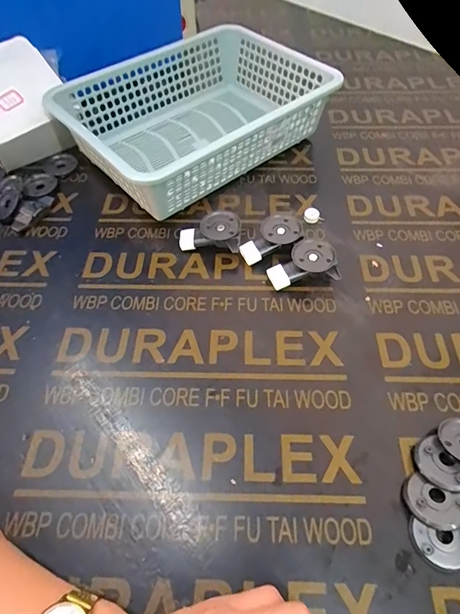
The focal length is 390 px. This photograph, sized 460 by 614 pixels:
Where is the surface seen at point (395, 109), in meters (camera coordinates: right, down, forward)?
(0.248, -0.296, 0.581)

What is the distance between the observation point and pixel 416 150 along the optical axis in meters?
0.524

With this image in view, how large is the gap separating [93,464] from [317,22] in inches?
34.21

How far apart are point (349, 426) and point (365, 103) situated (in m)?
0.505

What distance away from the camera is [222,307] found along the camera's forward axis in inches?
15.24

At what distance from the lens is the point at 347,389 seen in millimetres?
337

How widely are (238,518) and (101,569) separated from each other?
99 millimetres

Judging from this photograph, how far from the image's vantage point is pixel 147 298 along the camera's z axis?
1.287 ft

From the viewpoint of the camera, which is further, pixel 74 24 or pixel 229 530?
pixel 74 24

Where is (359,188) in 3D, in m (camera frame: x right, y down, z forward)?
(0.162, -0.149, 0.485)

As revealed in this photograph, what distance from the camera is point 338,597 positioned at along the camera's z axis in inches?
10.05

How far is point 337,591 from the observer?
0.257 m

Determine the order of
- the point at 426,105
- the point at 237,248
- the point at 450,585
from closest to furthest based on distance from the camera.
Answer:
the point at 450,585, the point at 237,248, the point at 426,105

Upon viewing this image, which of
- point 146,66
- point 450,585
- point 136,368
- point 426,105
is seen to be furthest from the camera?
point 426,105

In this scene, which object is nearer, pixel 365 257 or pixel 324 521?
pixel 324 521

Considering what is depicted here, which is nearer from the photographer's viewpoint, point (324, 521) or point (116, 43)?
point (324, 521)

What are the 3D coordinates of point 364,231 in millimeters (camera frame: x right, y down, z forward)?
(154, -87, 442)

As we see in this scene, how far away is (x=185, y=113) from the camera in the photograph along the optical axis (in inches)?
22.34

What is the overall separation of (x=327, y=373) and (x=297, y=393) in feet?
0.115

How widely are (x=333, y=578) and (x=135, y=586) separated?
134mm

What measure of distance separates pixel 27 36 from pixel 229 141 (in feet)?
0.973

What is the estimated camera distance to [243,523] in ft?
0.922

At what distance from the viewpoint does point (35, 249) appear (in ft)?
1.418
